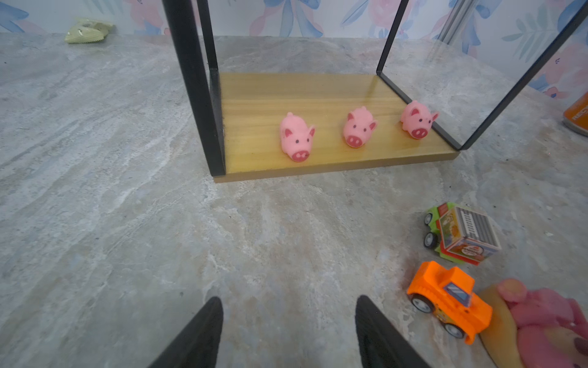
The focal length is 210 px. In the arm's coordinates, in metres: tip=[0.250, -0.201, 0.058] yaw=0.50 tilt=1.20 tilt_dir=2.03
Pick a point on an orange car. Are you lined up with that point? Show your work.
Orange car: pixel (449, 299)
Going straight down, the gripper lands at: (280, 330)
Offset right in the picture ≈ 0.107 m
Offset up in the picture ≈ 0.013 m
Picture right, in the arm's axes = (cos(yaw), sin(yaw)) = (cos(0.50), sin(0.50)) = (0.878, 0.479)
Picture up, in the arm's axes = (-sin(yaw), cos(yaw)) = (-0.479, 0.878)
Move = offset right × picture right + offset up × picture up = 0.107 × (0.878, 0.479) + 0.013 × (-0.479, 0.878) = (0.088, 0.063) m
Goal = tip + move = (0.250, -0.201) + (0.088, 0.063) = (0.338, -0.138) m
Length of the move = √(0.088² + 0.063²) = 0.108 m
Lined up (within 0.02 m)? 0.108 ≥ 0.02, so no
